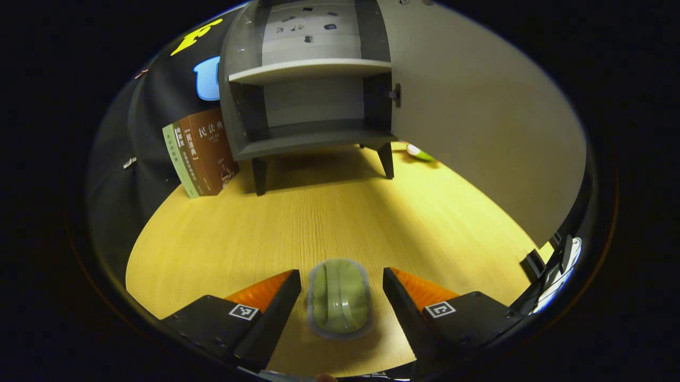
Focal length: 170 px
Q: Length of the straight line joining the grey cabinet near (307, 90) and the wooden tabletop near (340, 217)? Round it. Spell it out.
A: forty-nine centimetres
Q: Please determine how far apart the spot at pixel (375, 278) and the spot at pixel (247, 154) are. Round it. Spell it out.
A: thirty-five centimetres
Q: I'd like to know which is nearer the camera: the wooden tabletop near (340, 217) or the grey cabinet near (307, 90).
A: the wooden tabletop
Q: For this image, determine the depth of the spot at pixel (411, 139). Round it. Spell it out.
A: twenty-seven centimetres
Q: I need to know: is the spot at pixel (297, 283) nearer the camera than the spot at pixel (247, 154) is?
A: yes
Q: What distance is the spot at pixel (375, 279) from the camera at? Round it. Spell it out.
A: twenty centimetres
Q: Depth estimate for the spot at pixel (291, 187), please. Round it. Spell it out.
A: forty-one centimetres
